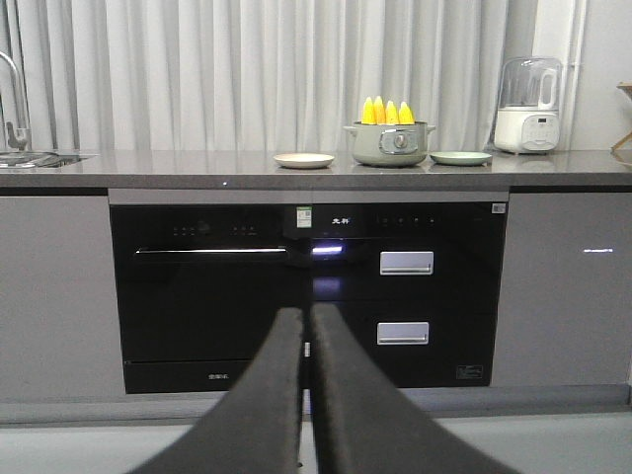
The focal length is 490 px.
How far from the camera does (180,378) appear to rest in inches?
60.23

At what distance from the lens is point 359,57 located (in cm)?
194.1

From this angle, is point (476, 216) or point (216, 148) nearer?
point (476, 216)

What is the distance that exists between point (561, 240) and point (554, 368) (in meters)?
0.438

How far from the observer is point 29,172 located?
4.555ft

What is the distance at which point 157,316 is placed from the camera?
146.9 centimetres

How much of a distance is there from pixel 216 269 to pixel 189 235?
0.128m

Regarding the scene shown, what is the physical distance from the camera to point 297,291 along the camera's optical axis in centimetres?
148.6

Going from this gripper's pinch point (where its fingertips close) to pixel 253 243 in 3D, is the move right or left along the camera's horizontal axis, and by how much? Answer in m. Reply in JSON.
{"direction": "left", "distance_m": 0.157}

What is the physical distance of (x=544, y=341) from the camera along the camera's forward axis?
5.152 ft

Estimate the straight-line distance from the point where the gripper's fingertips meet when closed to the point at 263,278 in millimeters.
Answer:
1363

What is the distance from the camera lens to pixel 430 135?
6.661 ft

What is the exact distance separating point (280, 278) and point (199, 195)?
1.136 ft

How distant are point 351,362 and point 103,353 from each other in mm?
1587

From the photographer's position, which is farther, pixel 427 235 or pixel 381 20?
pixel 381 20

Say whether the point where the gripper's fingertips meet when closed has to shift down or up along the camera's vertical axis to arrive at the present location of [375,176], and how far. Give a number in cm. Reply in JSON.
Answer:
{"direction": "up", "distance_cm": 14.1}

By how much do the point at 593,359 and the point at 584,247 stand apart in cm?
39.5

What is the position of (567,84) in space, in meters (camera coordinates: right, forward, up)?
(1.049, 1.987, 0.525)

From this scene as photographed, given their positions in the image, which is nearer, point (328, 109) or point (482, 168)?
point (482, 168)

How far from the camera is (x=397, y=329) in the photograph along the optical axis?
5.055ft

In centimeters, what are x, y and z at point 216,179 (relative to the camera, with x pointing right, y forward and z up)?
(-25.4, 139.0, 10.2)

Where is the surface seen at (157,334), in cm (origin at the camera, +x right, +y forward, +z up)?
(-44.9, 148.4, -36.1)

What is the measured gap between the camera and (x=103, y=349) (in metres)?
1.489

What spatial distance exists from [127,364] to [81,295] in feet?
0.845

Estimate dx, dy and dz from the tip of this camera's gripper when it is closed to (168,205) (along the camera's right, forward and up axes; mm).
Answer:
(-395, 1283, 56)
